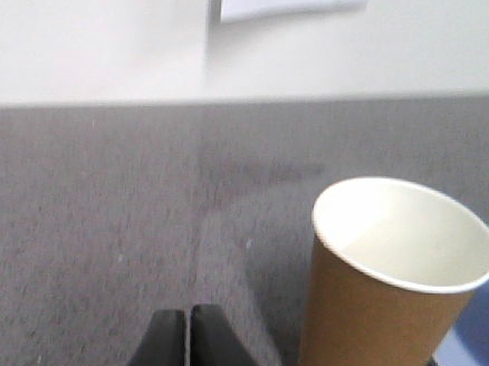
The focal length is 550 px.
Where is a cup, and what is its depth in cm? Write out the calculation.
Position in the image: (385, 308)
Endpoints: (311, 257), (436, 346)
Size in the image = √((436 − 311)² + (346 − 257)²) = 153 px
Actual size ≈ 7.5 cm
Depth = focal length × actual size / size in the image = 550 × 7.5 / 153 = 27.0 cm
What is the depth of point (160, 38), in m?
0.64
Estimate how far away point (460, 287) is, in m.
0.24
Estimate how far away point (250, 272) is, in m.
0.42
